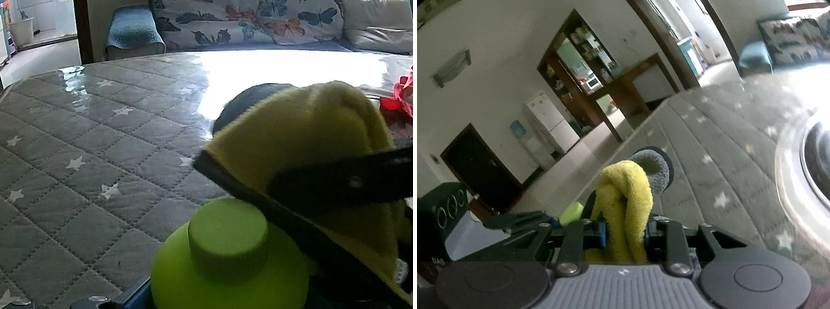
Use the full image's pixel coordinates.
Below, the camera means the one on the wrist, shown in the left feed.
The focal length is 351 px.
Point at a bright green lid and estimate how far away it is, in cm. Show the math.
Location: (228, 234)
Endpoints: (187, 237), (267, 238)
Span in pixels = √((267 − 187)² + (238 − 237)²) = 80 px
Physical span ≈ 2.5 cm
Distance from the camera = focal length × physical span ÷ span in pixels = 351 × 2.5 ÷ 80 = 11.0 cm
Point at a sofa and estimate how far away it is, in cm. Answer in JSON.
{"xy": [251, 9], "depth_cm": 170.7}
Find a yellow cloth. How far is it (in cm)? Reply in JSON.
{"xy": [304, 135], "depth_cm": 14.0}
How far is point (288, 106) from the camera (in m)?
0.145
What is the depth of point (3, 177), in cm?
32.8
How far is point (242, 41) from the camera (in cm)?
167.3
